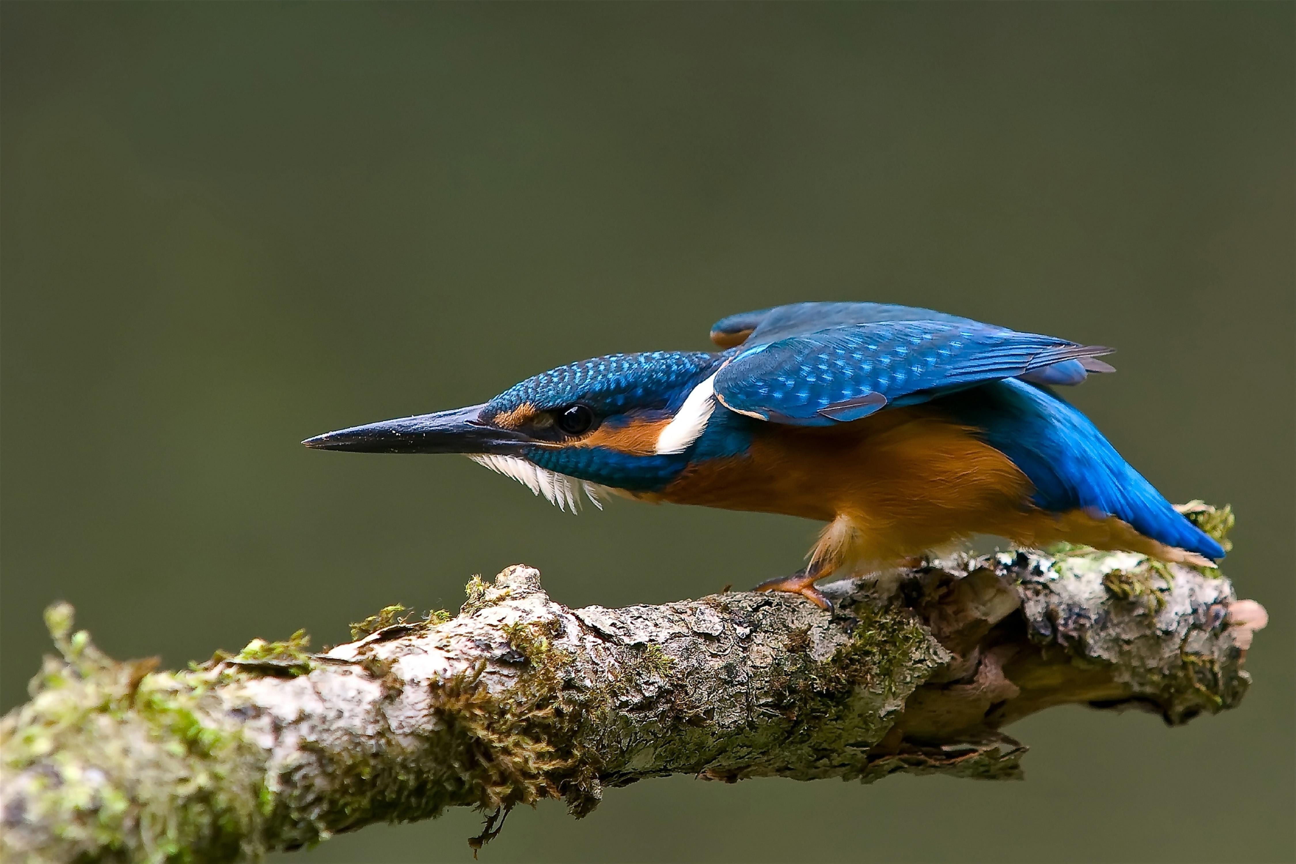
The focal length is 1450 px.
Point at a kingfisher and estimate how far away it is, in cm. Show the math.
Location: (827, 438)
Opposite edges: (309, 438), (1216, 542)
Size in the image = √((1216 − 309)² + (542 − 438)²) = 913 px
Actual size ≈ 16.8 cm
Distance = focal length × actual size / size in the image = 1450 × 16.8 / 913 = 26.7 cm
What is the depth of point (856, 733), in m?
0.252
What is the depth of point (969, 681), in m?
0.266
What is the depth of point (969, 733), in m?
0.272
